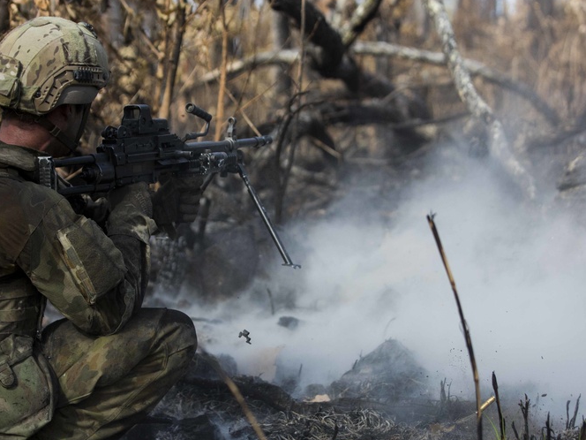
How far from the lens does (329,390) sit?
368 centimetres

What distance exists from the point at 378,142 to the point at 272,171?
6.29 ft

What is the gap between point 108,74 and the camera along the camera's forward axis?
2.92m

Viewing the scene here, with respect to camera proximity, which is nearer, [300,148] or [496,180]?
[496,180]

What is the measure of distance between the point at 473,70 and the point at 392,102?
0.93 m

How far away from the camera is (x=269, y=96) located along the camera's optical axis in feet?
24.2

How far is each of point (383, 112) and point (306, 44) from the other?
177cm

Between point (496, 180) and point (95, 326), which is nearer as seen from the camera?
point (95, 326)

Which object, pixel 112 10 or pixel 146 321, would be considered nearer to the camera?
pixel 146 321

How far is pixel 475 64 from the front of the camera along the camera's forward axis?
7743 mm

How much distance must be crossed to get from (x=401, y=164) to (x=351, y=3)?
162 centimetres

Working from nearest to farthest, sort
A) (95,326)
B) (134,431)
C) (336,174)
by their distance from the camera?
(95,326) < (134,431) < (336,174)

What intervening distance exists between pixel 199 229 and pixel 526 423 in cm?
320

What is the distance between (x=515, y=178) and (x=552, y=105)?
3.39 m

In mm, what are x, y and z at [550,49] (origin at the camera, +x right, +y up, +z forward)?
(3499, 2323, 10077)

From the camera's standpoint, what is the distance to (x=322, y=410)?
3.34 m

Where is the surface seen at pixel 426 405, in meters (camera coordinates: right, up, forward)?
(0.60, -0.84, 3.29)

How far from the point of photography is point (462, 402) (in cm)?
323

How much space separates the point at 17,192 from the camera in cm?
257

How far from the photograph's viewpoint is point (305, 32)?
20.9 feet

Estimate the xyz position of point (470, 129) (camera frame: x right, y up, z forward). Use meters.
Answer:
(1.47, 0.75, 6.09)

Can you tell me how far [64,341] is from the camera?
2.79 m

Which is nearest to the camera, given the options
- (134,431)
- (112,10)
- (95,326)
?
(95,326)
